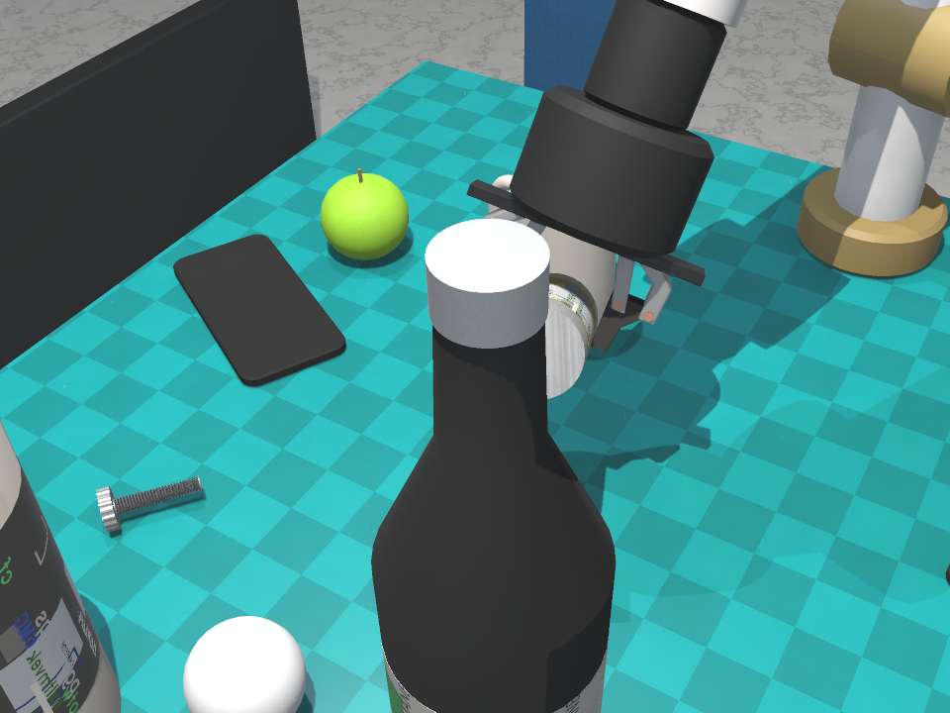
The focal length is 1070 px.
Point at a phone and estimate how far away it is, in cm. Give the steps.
Pixel: (258, 309)
Opposite edges: (212, 336), (301, 281)
Span in the image = √((301 − 212)² + (336 − 281)²) = 105 px
Physical span ≈ 7.4 cm
Distance = focal length × physical span ÷ span in the image = 1070 × 7.4 ÷ 105 = 75.4 cm
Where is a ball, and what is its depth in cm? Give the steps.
Pixel: (244, 669)
Opposite edges: (186, 664), (304, 664)
Span in the image = 304 − 186 = 118 px
Physical span ≈ 5.1 cm
Distance = focal length × physical span ÷ span in the image = 1070 × 5.1 ÷ 118 = 46.2 cm
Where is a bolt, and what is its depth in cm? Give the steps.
Pixel: (140, 500)
Opposite edges: (100, 511), (200, 483)
Span in the image = √((200 − 100)² + (511 − 483)²) = 104 px
Physical span ≈ 5.3 cm
Distance = focal length × physical span ÷ span in the image = 1070 × 5.3 ÷ 104 = 54.5 cm
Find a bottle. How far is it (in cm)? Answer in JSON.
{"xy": [492, 507], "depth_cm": 28.9}
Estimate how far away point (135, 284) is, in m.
0.747
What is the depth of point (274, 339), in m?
0.687
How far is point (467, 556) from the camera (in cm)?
29.4
